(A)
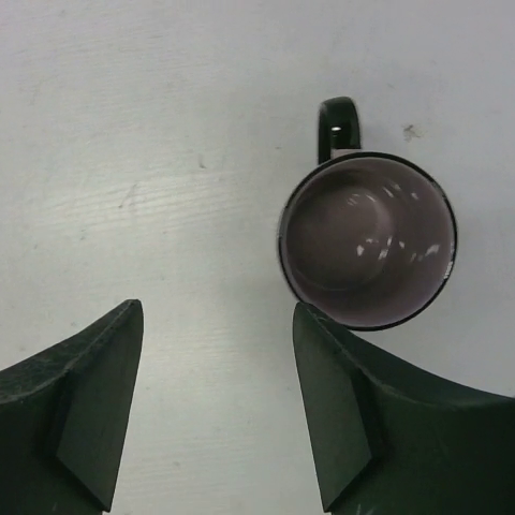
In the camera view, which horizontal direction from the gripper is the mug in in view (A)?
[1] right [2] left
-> 1
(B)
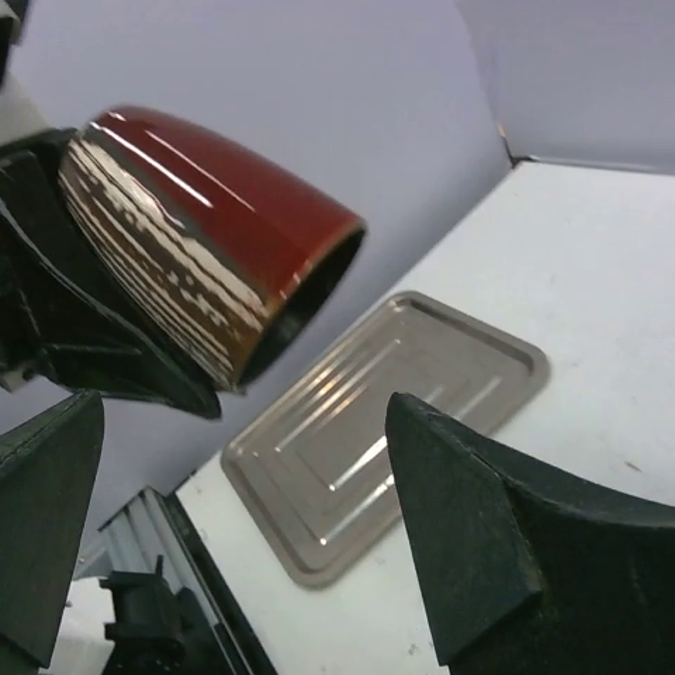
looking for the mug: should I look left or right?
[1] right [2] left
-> 2
